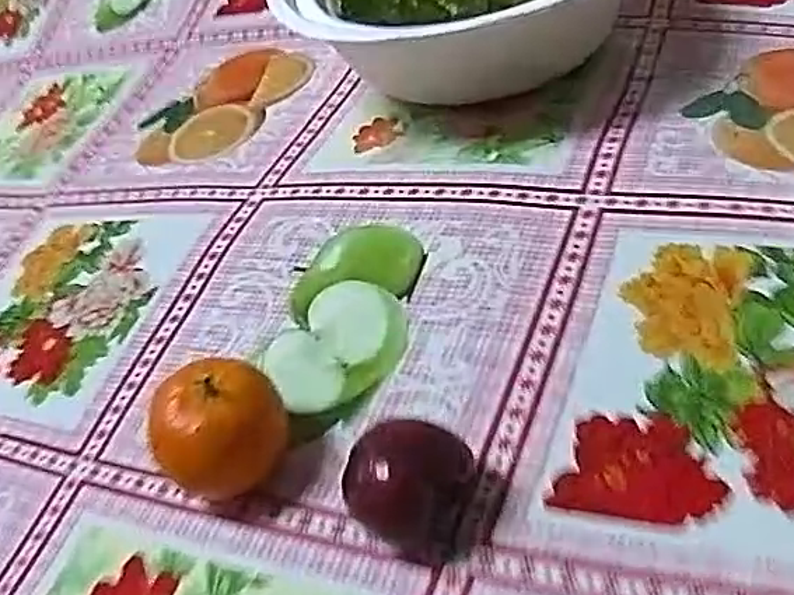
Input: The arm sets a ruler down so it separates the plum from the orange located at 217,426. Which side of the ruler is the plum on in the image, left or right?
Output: Right.
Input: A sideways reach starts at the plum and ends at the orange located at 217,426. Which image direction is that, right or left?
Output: Left.
